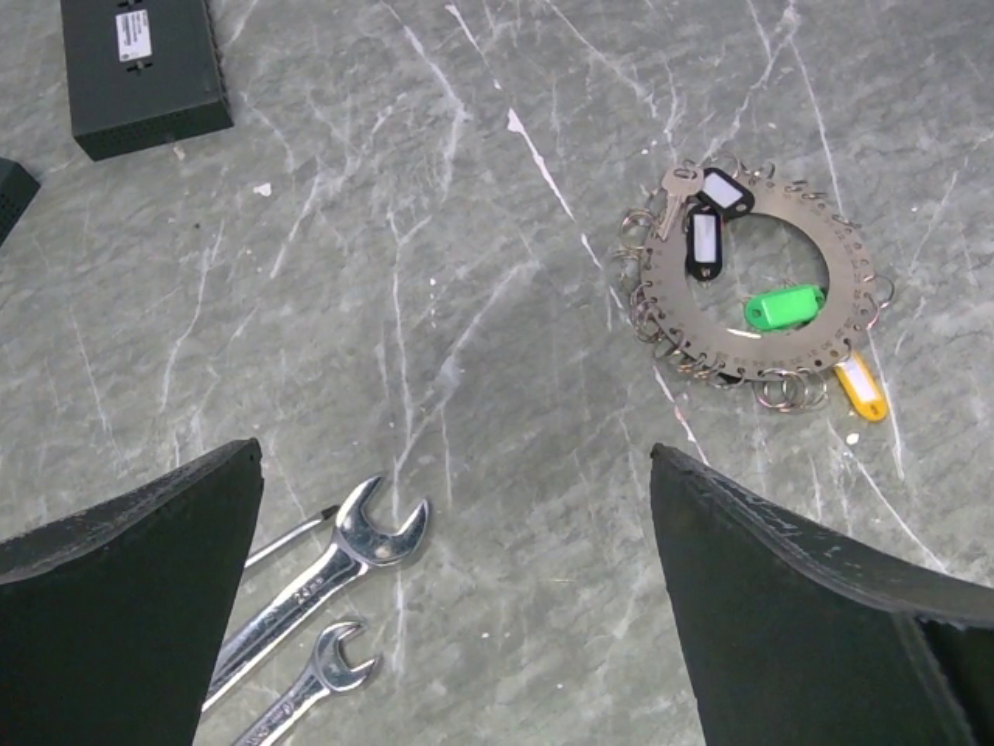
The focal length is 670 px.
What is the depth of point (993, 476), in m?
0.371
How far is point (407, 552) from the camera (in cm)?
35.6
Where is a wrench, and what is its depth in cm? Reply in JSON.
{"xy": [330, 676], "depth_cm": 33.5}
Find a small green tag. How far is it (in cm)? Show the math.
Position in the image: (777, 310)
Edge pixels: (746, 317), (824, 298)
Size in the image = √((824 - 746)² + (317 - 298)²) = 80 px
Actual size ≈ 5.1 cm
Depth = focal length · actual size / size in the image = 670 · 5.1 / 80 = 42.7 cm
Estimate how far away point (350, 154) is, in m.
0.458
